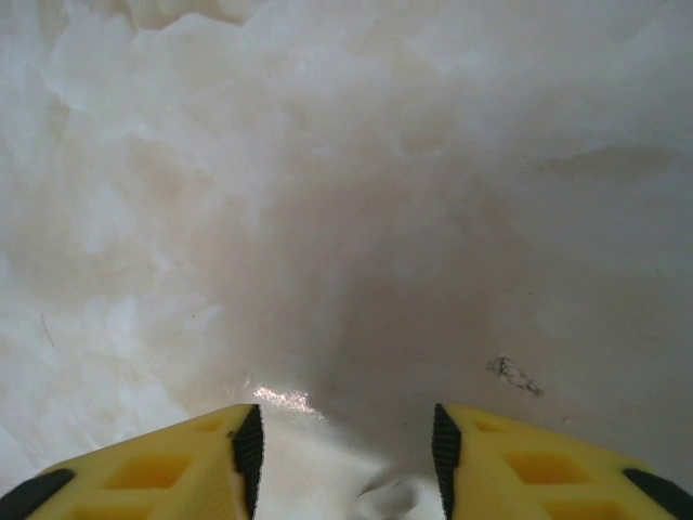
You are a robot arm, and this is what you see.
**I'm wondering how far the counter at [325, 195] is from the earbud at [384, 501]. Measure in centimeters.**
7.6

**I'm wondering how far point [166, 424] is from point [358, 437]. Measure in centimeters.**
6.1

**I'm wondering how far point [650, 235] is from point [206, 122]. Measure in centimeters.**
10.5

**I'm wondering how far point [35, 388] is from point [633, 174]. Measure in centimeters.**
18.5

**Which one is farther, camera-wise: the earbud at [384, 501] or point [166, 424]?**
point [166, 424]

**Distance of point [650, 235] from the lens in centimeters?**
8.0

